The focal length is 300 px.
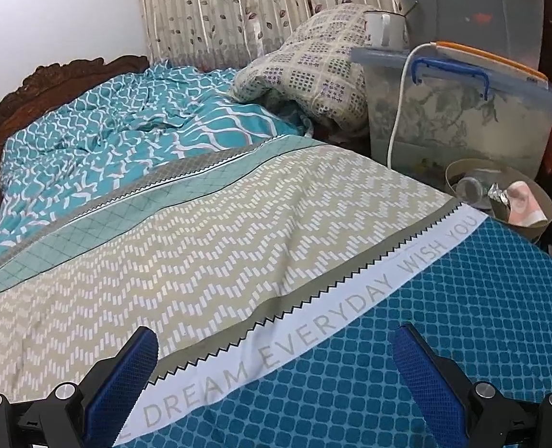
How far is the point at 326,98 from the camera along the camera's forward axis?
62.5 cm

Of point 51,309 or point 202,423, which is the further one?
point 51,309

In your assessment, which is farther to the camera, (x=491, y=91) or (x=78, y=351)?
(x=491, y=91)

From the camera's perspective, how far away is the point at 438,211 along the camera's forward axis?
34.2 centimetres

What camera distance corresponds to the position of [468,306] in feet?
0.724

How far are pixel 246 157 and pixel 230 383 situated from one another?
1.448 ft

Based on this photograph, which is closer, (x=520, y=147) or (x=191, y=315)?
(x=191, y=315)

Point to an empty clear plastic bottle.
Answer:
(470, 189)

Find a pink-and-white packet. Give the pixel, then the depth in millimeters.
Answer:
[524, 206], 337 millimeters

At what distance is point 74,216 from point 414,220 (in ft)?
1.838

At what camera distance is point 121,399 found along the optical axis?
0.234 feet

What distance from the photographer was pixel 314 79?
63.0cm

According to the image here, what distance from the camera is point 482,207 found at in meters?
0.340

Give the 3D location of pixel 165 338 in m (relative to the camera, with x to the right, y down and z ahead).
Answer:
(-0.102, 0.104, 0.243)

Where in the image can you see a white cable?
[400, 99]

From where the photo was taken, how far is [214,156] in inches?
22.85

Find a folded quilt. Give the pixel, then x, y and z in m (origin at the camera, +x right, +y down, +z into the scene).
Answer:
(314,66), at (0.091, -0.383, 0.636)

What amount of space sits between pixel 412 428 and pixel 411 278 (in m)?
0.145

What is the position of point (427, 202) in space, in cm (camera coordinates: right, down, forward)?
(20.6, -3.3, 36.3)

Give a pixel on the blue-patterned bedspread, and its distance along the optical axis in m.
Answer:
(332,406), 0.175 m

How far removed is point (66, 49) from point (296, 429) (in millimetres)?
2443

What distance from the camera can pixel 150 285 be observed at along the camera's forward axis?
308mm
